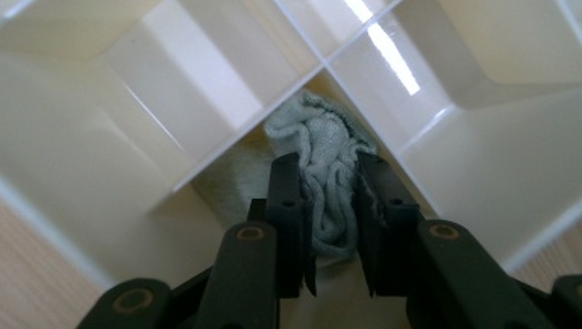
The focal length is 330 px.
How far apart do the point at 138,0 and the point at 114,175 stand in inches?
2.49

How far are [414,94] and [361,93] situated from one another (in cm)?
2.3

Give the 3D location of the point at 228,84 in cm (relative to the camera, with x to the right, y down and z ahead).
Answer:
(-2.5, -3.2, 13.2)

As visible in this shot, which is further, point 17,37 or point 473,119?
point 473,119

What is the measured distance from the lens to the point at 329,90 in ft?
0.433

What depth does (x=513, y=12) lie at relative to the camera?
10.6 cm

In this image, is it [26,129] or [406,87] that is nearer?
[26,129]

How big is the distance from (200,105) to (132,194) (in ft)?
0.165

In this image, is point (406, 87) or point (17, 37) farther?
point (406, 87)

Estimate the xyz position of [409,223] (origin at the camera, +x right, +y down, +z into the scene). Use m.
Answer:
(0.026, 0.013, 0.072)

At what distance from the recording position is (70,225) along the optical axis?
67mm

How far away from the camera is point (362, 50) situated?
0.438 feet

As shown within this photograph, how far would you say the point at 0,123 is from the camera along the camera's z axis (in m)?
0.070

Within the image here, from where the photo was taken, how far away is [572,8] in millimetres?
135

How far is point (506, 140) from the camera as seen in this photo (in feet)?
0.369

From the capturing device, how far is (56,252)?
0.143 m

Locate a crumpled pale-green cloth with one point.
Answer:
(322, 158)

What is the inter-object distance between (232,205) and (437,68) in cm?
10.3
